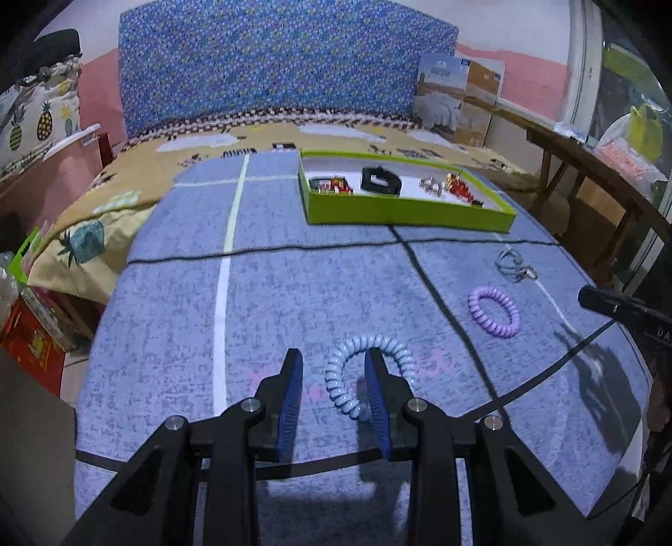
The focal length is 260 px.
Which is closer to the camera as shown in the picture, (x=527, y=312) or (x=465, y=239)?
(x=527, y=312)

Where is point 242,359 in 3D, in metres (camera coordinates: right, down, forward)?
(-0.051, 0.040, 0.136)

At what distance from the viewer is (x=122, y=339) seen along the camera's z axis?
0.416 feet

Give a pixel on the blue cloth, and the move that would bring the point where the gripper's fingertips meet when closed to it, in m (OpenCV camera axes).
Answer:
(168,336), offset (-0.102, -0.005, 0.006)

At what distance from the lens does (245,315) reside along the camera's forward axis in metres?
0.16

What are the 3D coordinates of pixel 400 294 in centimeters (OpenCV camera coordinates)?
(5.1, 0.4, 18.7)

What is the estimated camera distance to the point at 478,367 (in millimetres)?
145

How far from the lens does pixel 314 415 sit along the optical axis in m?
0.12

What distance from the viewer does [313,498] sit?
8.8 centimetres

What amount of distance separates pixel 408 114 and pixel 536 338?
64.82 inches

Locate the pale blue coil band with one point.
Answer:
(335,375)

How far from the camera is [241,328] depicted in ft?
0.49

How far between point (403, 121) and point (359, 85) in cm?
34.4

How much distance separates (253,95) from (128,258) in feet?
4.25

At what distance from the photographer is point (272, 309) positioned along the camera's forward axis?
0.17 m

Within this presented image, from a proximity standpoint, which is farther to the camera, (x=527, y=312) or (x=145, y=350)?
(x=527, y=312)

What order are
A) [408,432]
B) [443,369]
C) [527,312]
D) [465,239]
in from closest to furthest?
[408,432] → [443,369] → [527,312] → [465,239]

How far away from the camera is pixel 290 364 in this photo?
105mm

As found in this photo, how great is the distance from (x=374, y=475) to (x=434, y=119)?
5.203 ft
